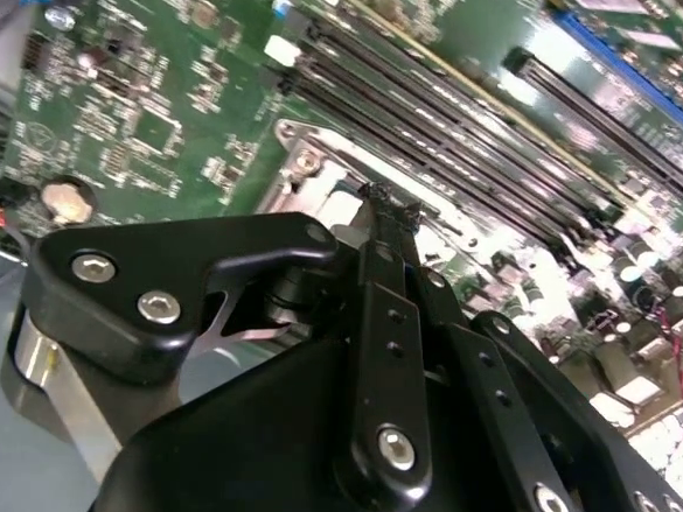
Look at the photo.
<question>Check whether pixel (206, 428) lies at a greater depth than pixel (624, 321).</question>
<answer>Nope.</answer>
<question>Of pixel (96, 147) and pixel (302, 453), which sits deeper in the scene?</question>
<answer>Pixel (96, 147).</answer>
<question>Find the depth of pixel (649, 117). (in centimetres) No need to be exact. Spell it out.</question>
<answer>Seventeen centimetres.</answer>
<question>Give me the direct distance from pixel (96, 147) to pixel (152, 320). (in centimetres) No need to be exact. Spell it out.</question>
<answer>Fifteen centimetres.</answer>
